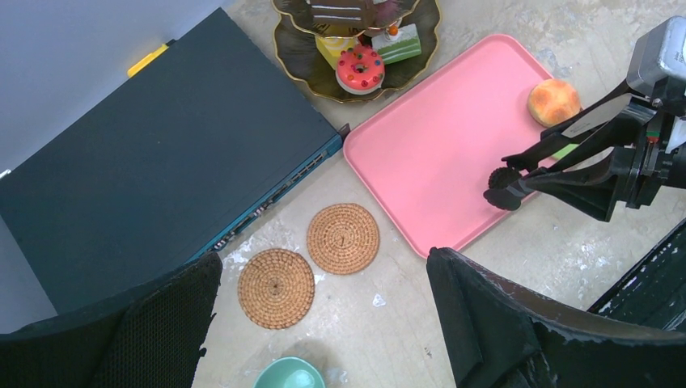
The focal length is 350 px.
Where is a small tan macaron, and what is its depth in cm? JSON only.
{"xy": [553, 103], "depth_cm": 45.2}
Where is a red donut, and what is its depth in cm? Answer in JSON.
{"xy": [361, 62], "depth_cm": 47.7}
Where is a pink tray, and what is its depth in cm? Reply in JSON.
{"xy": [425, 151], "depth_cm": 49.3}
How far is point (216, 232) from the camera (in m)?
0.459
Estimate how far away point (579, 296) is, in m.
0.437
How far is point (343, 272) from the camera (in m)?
0.467
